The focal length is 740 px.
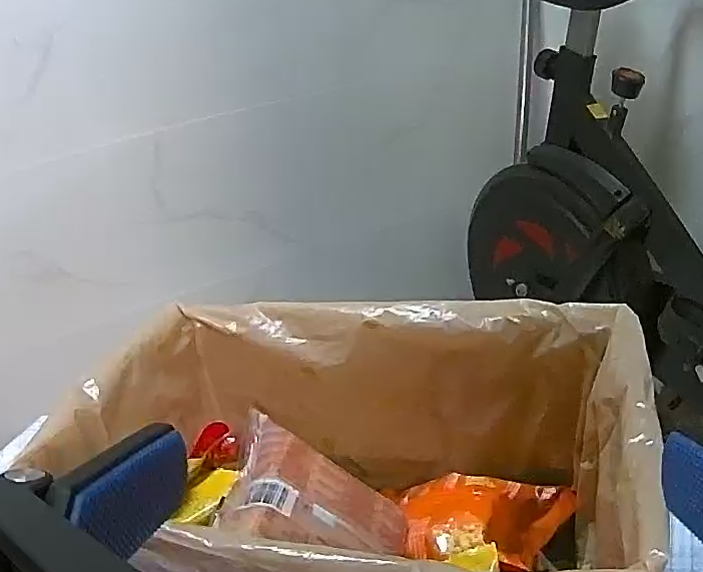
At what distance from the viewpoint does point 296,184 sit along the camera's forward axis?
1378mm

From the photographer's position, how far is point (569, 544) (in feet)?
1.46

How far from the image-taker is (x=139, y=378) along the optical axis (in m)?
0.44

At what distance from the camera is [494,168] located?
62.47 inches

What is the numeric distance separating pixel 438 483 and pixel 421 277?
3.814ft

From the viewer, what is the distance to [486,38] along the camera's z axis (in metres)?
1.48

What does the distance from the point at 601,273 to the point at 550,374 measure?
83.2 centimetres

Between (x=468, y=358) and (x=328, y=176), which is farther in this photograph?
(x=328, y=176)

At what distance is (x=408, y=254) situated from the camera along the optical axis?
154.3 centimetres

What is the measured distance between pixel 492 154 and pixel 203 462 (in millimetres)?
1269

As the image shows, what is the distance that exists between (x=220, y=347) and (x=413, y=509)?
0.538ft

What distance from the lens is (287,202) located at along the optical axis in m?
1.38

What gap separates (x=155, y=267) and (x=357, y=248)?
1.333ft

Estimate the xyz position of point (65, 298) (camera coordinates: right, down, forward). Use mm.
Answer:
(-493, 24, 1225)

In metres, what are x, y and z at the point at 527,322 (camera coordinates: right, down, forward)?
(0.102, 0.021, 0.427)

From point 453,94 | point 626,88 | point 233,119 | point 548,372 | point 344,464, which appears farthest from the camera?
point 453,94

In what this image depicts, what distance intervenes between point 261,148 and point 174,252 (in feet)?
0.80

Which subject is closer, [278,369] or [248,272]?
[278,369]

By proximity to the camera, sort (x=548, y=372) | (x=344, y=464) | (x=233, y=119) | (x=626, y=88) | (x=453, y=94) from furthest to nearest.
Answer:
(x=453, y=94)
(x=233, y=119)
(x=626, y=88)
(x=344, y=464)
(x=548, y=372)

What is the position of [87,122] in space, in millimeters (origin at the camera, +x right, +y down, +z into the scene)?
(-437, -262, 1158)

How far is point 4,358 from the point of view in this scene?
3.939ft

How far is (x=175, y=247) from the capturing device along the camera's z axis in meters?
1.30

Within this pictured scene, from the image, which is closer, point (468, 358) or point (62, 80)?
point (468, 358)
